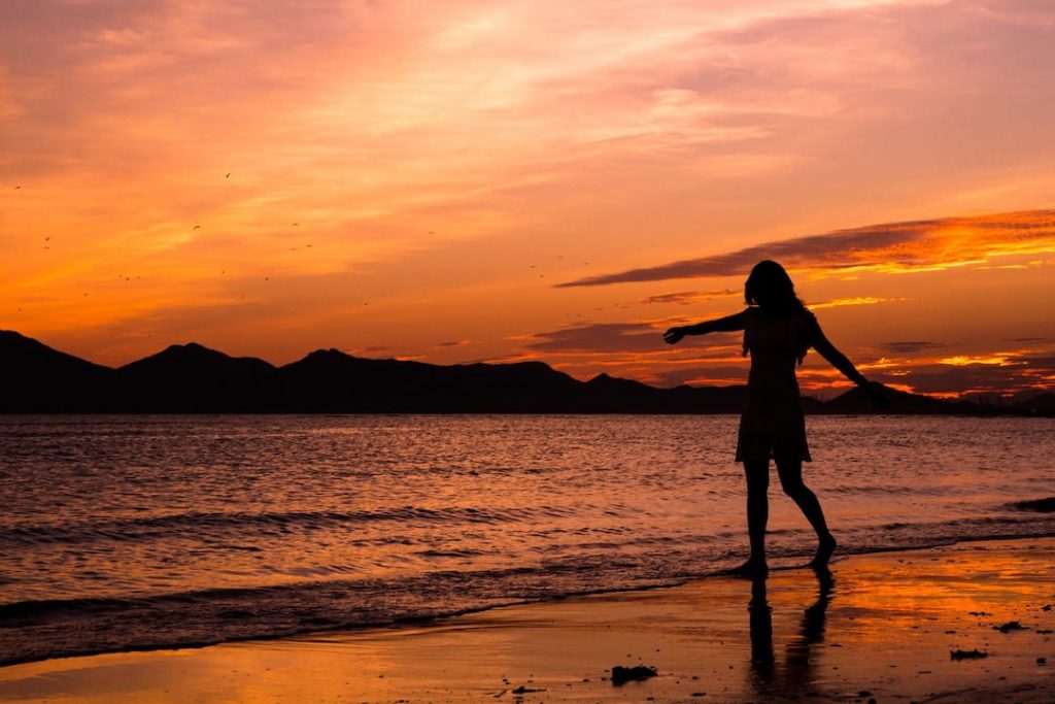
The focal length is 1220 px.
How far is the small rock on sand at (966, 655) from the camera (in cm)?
630.9
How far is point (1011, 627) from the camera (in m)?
7.254
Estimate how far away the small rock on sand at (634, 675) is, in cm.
610.9
